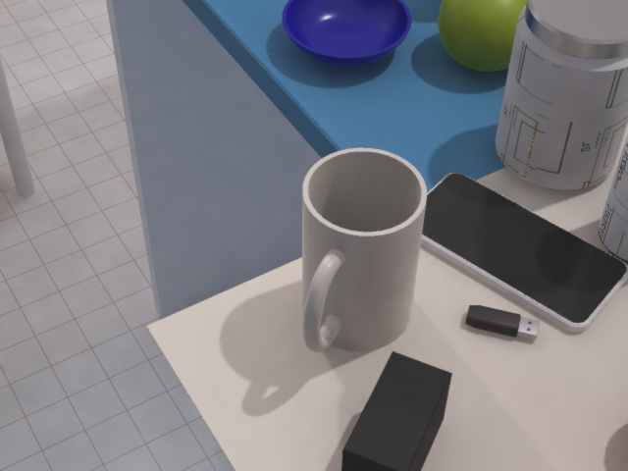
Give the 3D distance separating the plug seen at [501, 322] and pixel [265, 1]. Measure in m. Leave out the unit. 0.382
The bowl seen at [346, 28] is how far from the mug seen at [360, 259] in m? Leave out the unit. 0.332
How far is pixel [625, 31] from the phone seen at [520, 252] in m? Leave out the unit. 0.153
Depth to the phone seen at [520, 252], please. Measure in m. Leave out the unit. 0.678
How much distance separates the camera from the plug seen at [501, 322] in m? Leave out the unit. 0.638
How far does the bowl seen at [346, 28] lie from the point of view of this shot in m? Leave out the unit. 0.848
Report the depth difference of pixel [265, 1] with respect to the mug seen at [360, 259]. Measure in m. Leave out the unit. 0.309
